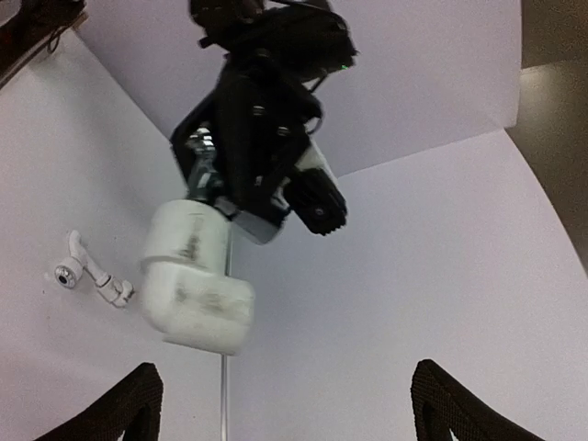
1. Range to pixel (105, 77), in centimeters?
Pixel (105, 77) sits about 58.2 cm away.
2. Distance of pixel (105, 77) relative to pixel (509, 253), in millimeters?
1015 mm
